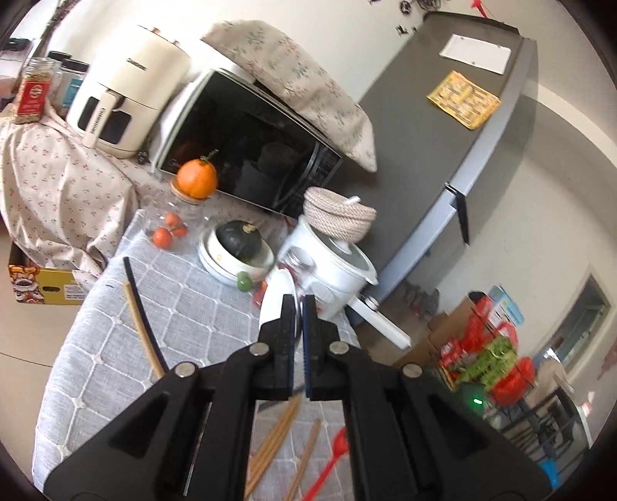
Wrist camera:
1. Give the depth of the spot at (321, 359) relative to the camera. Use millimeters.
The spot at (321, 359) sits about 75 millimeters away.
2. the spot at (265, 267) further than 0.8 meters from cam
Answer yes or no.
no
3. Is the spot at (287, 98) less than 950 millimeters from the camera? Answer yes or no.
yes
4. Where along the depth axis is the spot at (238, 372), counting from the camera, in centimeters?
6.6 centimeters or so.
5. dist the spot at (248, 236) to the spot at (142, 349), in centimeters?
30.4 centimeters or so.
